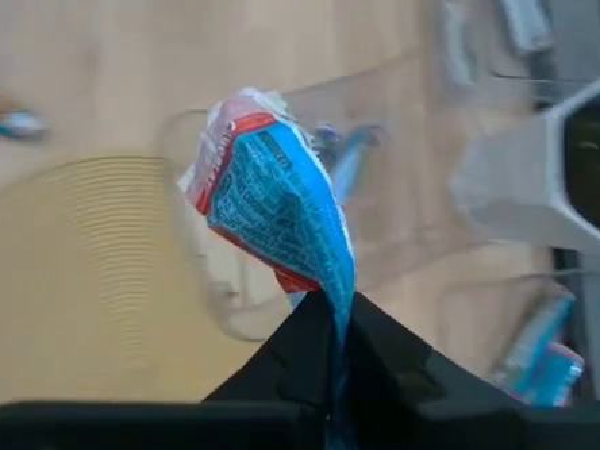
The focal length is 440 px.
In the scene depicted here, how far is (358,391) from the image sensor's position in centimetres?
8.3

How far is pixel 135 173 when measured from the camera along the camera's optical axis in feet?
1.27

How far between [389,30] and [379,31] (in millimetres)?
13

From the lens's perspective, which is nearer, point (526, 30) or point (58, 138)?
point (58, 138)

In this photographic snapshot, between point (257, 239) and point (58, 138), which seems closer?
point (257, 239)

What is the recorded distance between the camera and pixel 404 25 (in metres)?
0.48

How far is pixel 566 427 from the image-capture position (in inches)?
1.35

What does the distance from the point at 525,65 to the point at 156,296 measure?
1.553 ft

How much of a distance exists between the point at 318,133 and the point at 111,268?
0.23 metres

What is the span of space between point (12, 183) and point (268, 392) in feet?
1.28

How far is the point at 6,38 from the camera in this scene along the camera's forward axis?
1.213 feet

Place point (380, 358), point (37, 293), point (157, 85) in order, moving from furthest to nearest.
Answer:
point (157, 85) → point (37, 293) → point (380, 358)

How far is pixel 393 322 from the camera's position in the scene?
0.08m

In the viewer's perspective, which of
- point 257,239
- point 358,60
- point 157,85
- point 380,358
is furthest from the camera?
point 358,60

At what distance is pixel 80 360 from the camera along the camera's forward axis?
1.179 feet

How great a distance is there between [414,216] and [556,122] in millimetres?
159

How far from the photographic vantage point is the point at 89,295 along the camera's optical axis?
36.6 cm

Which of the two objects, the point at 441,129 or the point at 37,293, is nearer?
the point at 37,293

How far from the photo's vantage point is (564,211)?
0.35 metres

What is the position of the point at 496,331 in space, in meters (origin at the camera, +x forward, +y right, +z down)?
(0.472, 0.213, 0.116)

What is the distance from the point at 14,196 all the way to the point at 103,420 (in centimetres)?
39.8

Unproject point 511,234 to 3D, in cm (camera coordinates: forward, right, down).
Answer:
(44.5, 21.5, 1.0)

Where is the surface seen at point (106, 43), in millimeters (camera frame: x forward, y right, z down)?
(392, -176, -164)
